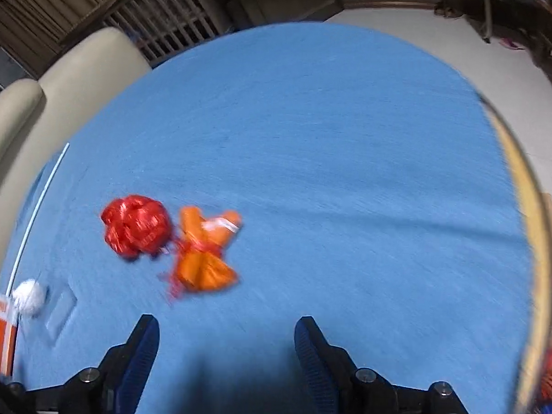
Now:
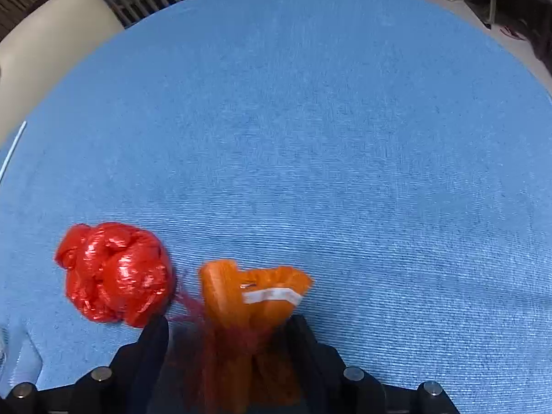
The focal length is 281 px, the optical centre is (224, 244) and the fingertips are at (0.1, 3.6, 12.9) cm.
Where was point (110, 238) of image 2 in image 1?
[135, 201]
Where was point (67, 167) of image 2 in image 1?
[106, 175]
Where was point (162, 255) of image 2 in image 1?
[164, 212]
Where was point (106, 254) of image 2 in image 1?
[132, 209]
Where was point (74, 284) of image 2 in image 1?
[110, 230]
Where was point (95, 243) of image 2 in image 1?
[126, 204]
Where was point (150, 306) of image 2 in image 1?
[156, 238]
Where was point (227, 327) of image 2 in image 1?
[191, 239]
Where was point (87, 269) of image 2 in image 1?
[120, 218]
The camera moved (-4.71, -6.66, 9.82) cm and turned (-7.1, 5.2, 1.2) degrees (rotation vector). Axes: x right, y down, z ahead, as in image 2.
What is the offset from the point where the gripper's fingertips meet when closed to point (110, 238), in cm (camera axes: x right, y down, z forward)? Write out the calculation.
In image 1: (135, 201)
Lens distortion: small
With the camera's turn undone = (135, 201) rotated by (7.1, -5.2, -1.2) degrees = (102, 165)
Disparity in y = 165 - 238 = -73 px
Pixels from centre = 165 - 244 = -79 px
Depth = (focal length · move down - pixels from centre · move ahead) / disparity = (281 · (-6.66) - (-79) · 9.82) / (-73) = (-1871.46 - (-775.78)) / (-73) = -1095.68 / (-73) = 15.0 cm
Right of the camera ≈ -6.4 cm
Down from the camera ≈ -0.3 cm
From the fingertips = (right, down, depth) - fingertips = (-6.4, -0.3, 15.0) - (0.1, 3.6, 12.9) = (-6.5, -3.9, 2.1) cm
Between the fingers? no
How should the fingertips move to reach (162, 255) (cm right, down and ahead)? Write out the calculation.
In image 1: (164, 212)
Lens distortion: small
With the camera's turn undone = (164, 212) rotated by (7.1, -5.2, -1.2) degrees = (134, 176)
Disparity in y = 176 - 255 = -79 px
Pixels from centre = 176 - 244 = -68 px
Depth = (focal length · move down - pixels from centre · move ahead) / disparity = (281 · (-6.66) - (-68) · 9.82) / (-79) = (-1871.46 - (-667.76)) / (-79) = -1203.7 / (-79) = 15.2 cm
Right of the camera = (x - centre x) · depth / focal length = (162 - 224) · 15.2 / 281 = -3.4 cm
Down from the camera = (y - centre y) · depth / focal length = (255 - 244) · 15.2 / 281 = 0.6 cm
From the fingertips = (right, down, depth) - fingertips = (-3.4, 0.6, 15.2) - (0.1, 3.6, 12.9) = (-3.5, -3.0, 2.3) cm
Between the fingers? no
